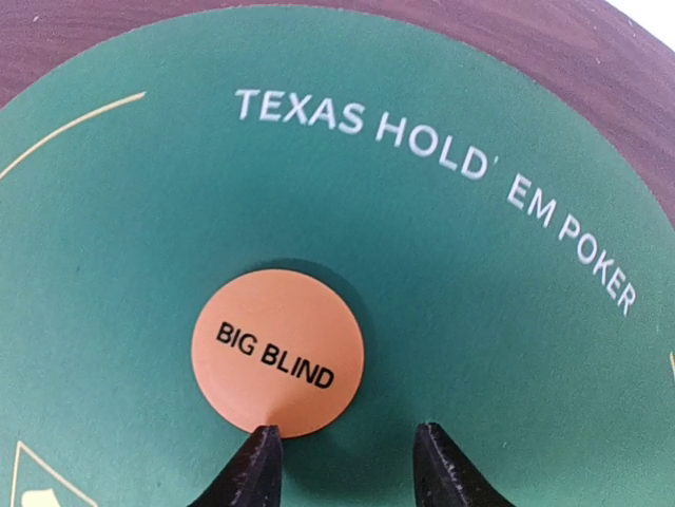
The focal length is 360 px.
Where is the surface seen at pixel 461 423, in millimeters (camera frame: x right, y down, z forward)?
(37, 53, 99)

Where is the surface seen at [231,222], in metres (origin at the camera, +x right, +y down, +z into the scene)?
(-0.033, -0.009, 0.103)

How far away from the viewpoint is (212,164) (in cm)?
10.5

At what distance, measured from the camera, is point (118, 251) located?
0.326 ft

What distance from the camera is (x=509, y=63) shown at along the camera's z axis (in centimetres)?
12.0

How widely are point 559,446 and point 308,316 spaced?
0.101 m

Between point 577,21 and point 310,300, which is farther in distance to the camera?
point 577,21

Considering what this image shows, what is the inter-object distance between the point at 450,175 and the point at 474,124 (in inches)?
0.88

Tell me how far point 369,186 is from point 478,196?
0.035 metres

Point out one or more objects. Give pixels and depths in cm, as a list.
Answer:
- orange disc marked BIG BLIND (276, 352): 9.4 cm

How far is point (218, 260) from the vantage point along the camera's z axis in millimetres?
101

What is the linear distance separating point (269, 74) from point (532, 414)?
145mm

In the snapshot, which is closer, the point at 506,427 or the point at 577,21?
the point at 506,427

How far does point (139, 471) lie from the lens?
90mm

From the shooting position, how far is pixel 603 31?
130mm

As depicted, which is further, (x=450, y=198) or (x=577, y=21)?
(x=577, y=21)

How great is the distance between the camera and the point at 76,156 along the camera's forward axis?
10.2 centimetres

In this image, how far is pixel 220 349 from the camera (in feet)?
0.307
